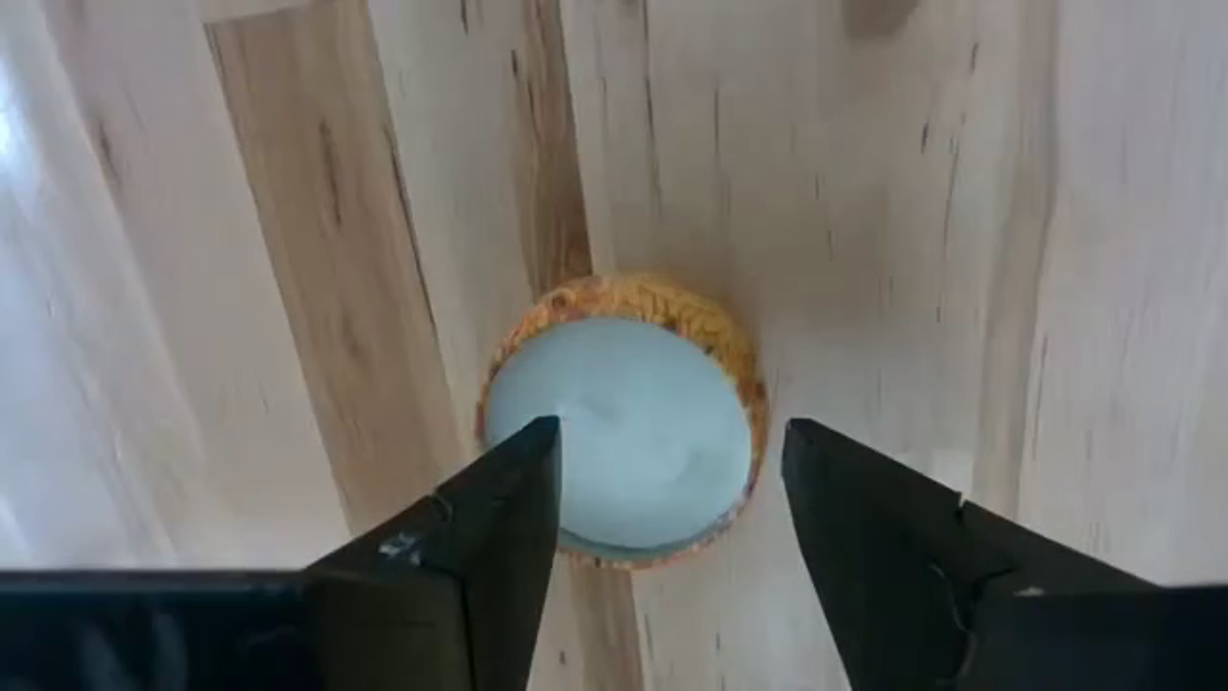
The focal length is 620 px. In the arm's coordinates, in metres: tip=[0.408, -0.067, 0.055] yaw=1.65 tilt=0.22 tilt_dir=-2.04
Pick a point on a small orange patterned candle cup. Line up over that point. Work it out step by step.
Small orange patterned candle cup: at (624, 415)
Going straight down, the gripper lands at: (681, 437)
Offset right in the image ≈ -0.012 m
Offset up in the image ≈ 0.004 m
Image right, in the arm's axes = (cos(yaw), sin(yaw)) = (cos(1.65), sin(1.65)) = (-0.079, 0.997)
Image up, in the arm's axes = (-sin(yaw), cos(yaw)) = (-0.997, -0.079)
Move = offset right × image right + offset up × image up = -0.012 × (-0.079, 0.997) + 0.004 × (-0.997, -0.079) = (-0.003, -0.012) m
Goal = tip + move = (0.408, -0.067) + (-0.003, -0.012) = (0.405, -0.079) m
Distance to move = √((-0.003)² + (-0.012)²) = 0.012 m
Lined up before moving (within 0.02 m)? 0.012 < 0.02, so yes
